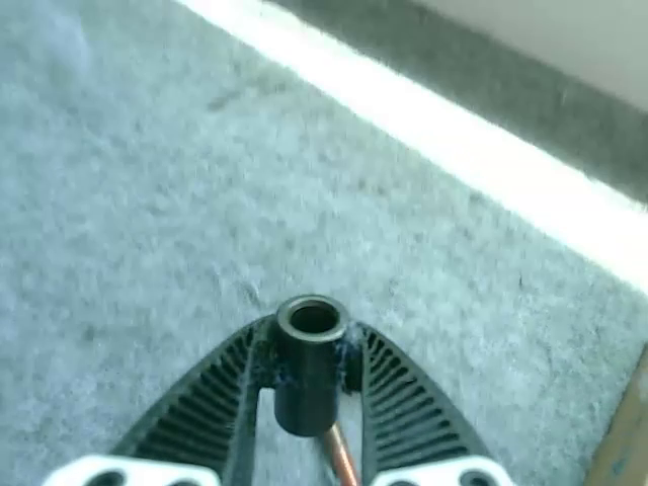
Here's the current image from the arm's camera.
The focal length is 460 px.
How far is it from the copper shaft near <342, 458> over to the black sleeve near <307, 353>? [metres]
0.112
the depth at the point at <30, 293>? [metres]
0.236
Along the viewing direction, how far away is the black sleeve near <307, 353>? [metres]
0.111
Out of the point at <245, 157> and the copper shaft near <342, 458>, which is closer in?
copper shaft near <342, 458>
What is the depth value of the point at <313, 399>? [metres]
0.120
Give the depth of the point at <389, 460> relative to the camera. [metres]
0.081
Camera-to-point at <18, 268> range? [metres]
0.243
